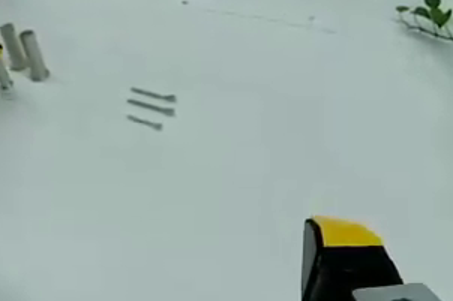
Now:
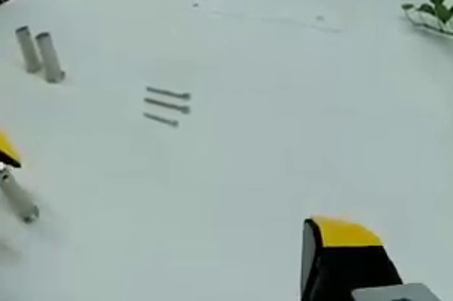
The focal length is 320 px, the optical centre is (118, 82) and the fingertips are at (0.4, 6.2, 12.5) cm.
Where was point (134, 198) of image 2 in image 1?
[117, 203]
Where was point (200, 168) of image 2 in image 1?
[184, 173]
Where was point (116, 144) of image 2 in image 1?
[99, 147]
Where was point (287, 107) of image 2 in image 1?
[276, 109]
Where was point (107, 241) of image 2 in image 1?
[91, 247]
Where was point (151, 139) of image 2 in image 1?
[135, 142]
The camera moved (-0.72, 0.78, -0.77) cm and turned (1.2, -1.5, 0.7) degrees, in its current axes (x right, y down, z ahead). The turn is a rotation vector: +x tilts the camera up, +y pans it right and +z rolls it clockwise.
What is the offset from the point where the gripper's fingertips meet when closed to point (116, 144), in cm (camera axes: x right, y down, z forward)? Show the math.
In image 1: (99, 147)
Lens distortion: small
Without the rotation = (99, 147) rotated by (-1.2, 1.5, -0.7) degrees = (108, 154)
Disparity in y = 154 - 144 = 10 px
Pixels from centre = 154 - 82 = 72 px
Depth = (focal length * move down - pixels from centre * move ahead) / disparity = (320 * 0.78 - 72 * (-0.77)) / 10 = (249.6 - (-55.44)) / 10 = 305.04 / 10 = 30.5 cm
Right of the camera = (x - centre x) * depth / focal length = (116 - 118) * 30.5 / 320 = -0.2 cm
Down from the camera = (y - centre y) * depth / focal length = (144 - 82) * 30.5 / 320 = 5.9 cm
Offset = (right, down, depth) - fingertips = (-0.2, 5.9, 30.5) - (0.4, 6.2, 12.5) = (-0.6, -0.3, 18.0) cm
Between the fingers? no
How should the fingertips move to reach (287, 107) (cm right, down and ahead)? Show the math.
In image 1: (276, 109)
Lens distortion: too large to triangulate
Depth ≈ 30.0 cm
Right of the camera ≈ 17.6 cm
Down from the camera ≈ 2.6 cm
Offset = (right, down, depth) - fingertips = (17.6, 2.6, 30.0) - (0.4, 6.2, 12.5) = (17.2, -3.6, 17.5) cm
Between the fingers? no
